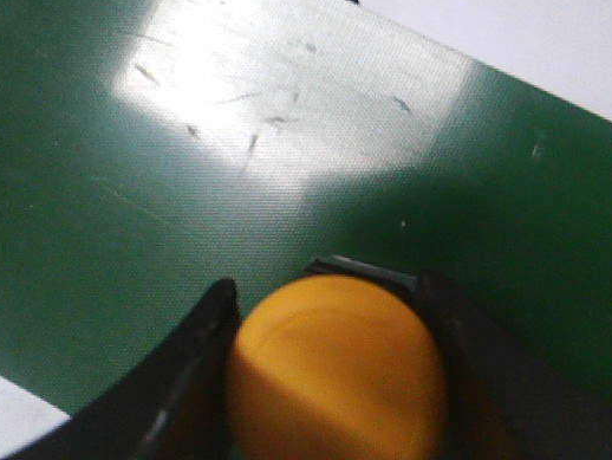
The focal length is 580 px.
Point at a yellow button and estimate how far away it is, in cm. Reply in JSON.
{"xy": [334, 371], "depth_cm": 8.7}
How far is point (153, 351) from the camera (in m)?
0.086
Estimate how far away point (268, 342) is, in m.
0.090
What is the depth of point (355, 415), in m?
0.084
